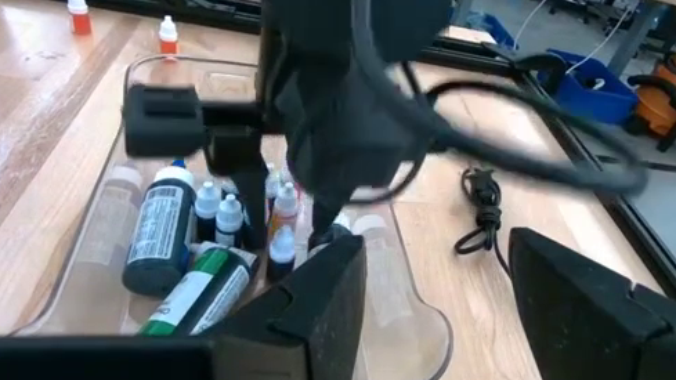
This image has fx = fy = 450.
left or right to line up w/ the white dropper cap at pixel <208, 201>?
(A) left (B) right
Answer: A
how far ahead of the gripper tips is the white dropper cap at pixel <208, 201> along its axis
(A) 185 millimetres (B) 105 millimetres (C) 60 millimetres
Answer: A
